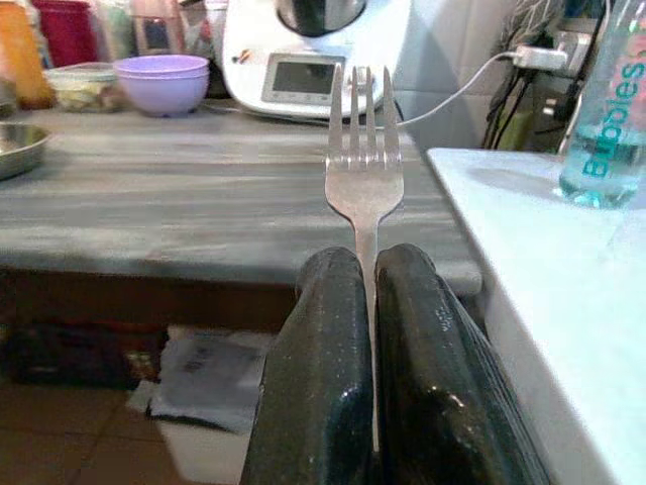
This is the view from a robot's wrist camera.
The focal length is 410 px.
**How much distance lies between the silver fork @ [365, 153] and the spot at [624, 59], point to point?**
328 millimetres.

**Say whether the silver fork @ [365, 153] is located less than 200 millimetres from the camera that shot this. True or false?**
True.

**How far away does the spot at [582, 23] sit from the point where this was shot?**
591 millimetres.

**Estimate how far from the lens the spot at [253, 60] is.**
624 millimetres.

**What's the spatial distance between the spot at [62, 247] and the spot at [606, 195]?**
456 millimetres.

